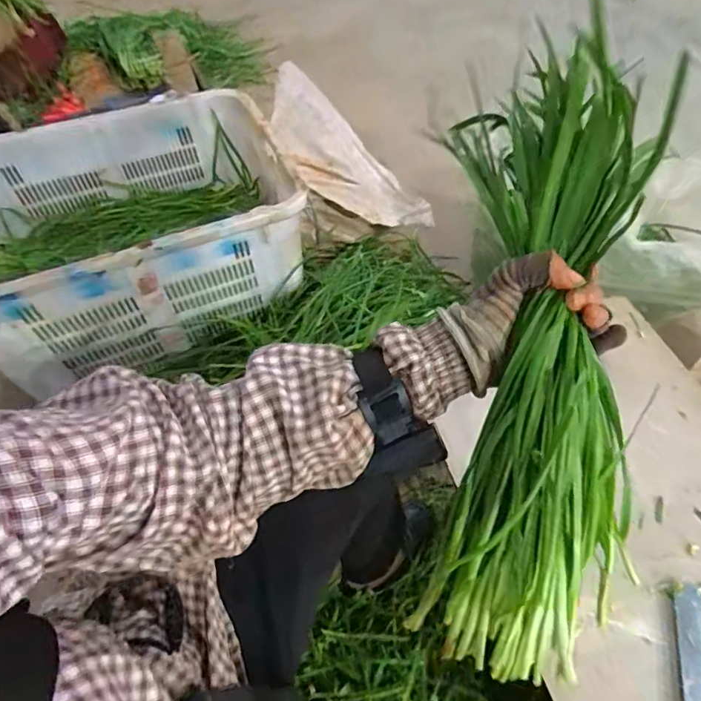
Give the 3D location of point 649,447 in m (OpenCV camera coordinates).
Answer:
(0.416, 0.135, 0.646)

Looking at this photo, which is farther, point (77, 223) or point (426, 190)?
point (426, 190)

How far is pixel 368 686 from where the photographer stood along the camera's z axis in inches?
24.05

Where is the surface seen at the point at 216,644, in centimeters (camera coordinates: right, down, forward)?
(-10.4, 23.1, 37.7)

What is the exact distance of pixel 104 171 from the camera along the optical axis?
3.595ft

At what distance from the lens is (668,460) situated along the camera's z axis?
0.640 meters

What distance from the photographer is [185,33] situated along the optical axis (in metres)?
1.743

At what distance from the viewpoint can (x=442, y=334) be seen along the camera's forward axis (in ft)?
1.161

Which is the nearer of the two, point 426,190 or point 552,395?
point 552,395

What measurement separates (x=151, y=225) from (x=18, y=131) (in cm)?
27.6

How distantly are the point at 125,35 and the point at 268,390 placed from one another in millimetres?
1350

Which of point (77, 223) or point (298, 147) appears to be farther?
point (298, 147)

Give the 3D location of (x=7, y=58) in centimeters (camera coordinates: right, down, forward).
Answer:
(-77.2, -65.8, 116.1)

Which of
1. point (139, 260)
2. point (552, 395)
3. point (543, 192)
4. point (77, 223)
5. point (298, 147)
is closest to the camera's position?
point (552, 395)

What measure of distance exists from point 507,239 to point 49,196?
1.077 meters

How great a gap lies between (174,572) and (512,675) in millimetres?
286

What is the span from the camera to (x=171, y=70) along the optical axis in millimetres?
1296

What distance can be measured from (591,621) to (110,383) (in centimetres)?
55.1

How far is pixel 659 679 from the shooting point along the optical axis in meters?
0.488

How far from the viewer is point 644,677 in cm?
49.0

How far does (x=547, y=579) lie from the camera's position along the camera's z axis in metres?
0.303

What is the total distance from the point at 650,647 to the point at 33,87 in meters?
1.656

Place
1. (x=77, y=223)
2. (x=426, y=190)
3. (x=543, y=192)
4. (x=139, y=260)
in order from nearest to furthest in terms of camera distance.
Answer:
(x=543, y=192)
(x=139, y=260)
(x=77, y=223)
(x=426, y=190)
